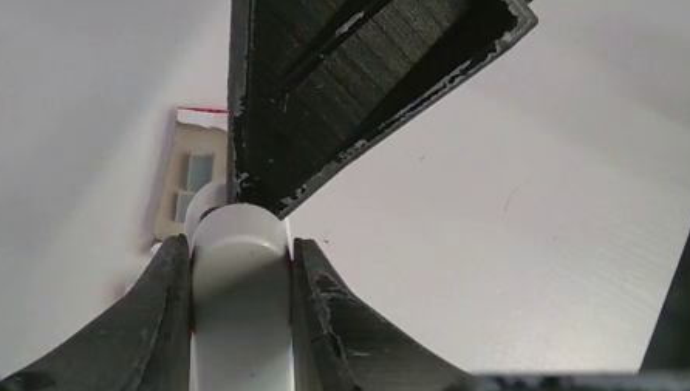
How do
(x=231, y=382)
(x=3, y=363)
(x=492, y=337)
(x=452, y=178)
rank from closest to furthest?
(x=231, y=382)
(x=3, y=363)
(x=492, y=337)
(x=452, y=178)

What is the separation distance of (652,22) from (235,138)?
0.337 m

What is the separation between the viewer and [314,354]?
92mm

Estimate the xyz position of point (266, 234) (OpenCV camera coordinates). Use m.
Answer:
(-0.017, 0.008, 0.138)

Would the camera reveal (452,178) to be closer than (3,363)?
No

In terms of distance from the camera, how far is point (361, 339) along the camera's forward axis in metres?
0.091

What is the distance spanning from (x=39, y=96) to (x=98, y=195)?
67 millimetres

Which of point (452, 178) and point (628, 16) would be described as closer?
point (452, 178)

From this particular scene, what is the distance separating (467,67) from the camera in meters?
0.142

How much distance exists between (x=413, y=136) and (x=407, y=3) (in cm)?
22.5

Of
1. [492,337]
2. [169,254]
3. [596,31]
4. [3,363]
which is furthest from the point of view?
[596,31]

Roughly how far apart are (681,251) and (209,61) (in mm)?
266

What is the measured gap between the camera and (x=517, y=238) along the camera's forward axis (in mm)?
356

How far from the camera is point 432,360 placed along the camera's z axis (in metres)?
0.084

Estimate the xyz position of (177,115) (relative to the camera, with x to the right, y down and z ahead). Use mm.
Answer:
(-89, -43, 345)

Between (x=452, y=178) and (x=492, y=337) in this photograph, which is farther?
(x=452, y=178)

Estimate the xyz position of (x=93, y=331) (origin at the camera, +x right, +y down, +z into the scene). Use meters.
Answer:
(-0.035, 0.019, 0.090)

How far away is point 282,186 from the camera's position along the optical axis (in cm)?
15.7

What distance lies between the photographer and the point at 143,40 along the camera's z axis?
0.358 meters

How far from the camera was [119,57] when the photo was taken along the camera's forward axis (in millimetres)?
353

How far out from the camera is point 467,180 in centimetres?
36.1

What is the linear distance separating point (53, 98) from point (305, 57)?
0.247m

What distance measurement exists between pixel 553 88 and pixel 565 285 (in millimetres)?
109
